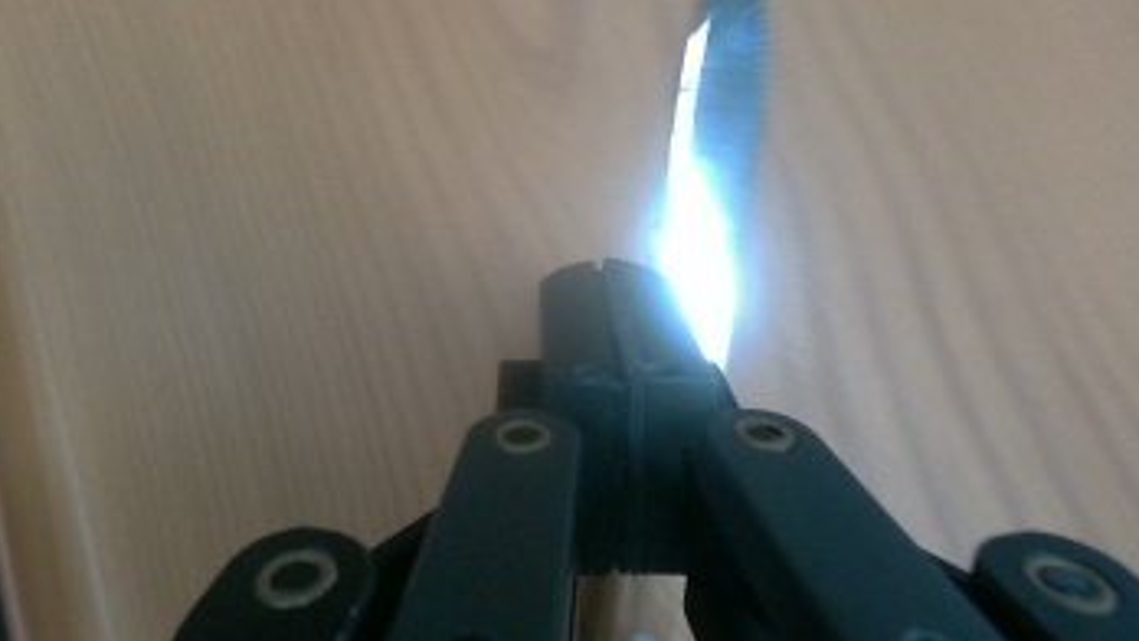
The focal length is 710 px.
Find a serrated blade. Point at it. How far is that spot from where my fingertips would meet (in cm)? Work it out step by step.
Where the fingertips would meet: pixel (591, 322), depth ~ 11.2 cm
Serrated blade: pixel (711, 168), depth ~ 13.9 cm
Ahead = object depth - fingertip depth = 13.9 - 11.2 = 2.7 cm
Right of the fingertips ~ 2.6 cm
Down from the fingertips ~ -2.8 cm
Total distance = sqrt(ahead**2 + right**2 + down**2) = sqrt(2.7**2 + 2.6**2 + (-2.8)**2) = 4.7 cm
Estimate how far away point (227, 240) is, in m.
0.140
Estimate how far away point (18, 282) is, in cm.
14.0
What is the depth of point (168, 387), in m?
0.135
